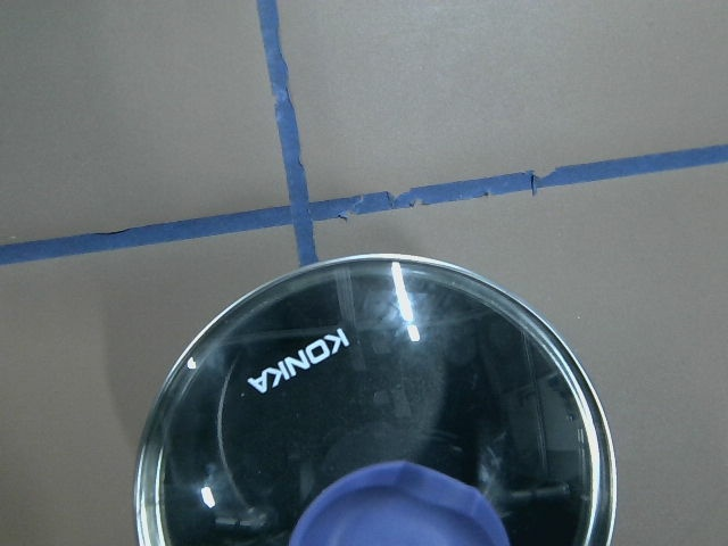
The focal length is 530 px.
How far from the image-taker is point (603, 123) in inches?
11.29

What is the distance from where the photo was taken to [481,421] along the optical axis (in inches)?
8.18

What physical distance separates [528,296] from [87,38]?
267 millimetres

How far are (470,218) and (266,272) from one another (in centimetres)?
11.2

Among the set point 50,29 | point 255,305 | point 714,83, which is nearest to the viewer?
point 255,305

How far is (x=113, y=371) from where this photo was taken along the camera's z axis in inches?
10.79

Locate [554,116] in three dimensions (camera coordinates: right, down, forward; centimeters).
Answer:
(10.2, -8.6, 28.5)

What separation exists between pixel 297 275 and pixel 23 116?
180 mm

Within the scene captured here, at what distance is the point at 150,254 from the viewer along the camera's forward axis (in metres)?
0.274

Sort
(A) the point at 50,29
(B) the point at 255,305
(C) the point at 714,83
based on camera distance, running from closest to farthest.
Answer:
1. (B) the point at 255,305
2. (A) the point at 50,29
3. (C) the point at 714,83

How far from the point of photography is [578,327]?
0.951 feet

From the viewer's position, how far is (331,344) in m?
0.205

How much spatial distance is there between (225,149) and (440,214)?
11.8cm

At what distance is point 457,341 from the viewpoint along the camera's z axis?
20.7 centimetres

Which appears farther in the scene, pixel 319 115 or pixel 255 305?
pixel 319 115

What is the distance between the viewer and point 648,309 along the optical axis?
29.2cm

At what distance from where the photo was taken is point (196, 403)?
208 mm

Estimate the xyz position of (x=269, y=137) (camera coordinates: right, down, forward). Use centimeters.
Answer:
(-5.0, -7.3, 27.6)

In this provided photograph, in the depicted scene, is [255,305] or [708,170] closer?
[255,305]

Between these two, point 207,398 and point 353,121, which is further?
point 353,121

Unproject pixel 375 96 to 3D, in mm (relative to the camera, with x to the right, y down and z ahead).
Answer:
(6, -95, 279)

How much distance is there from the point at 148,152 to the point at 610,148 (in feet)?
0.805

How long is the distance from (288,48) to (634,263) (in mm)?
219
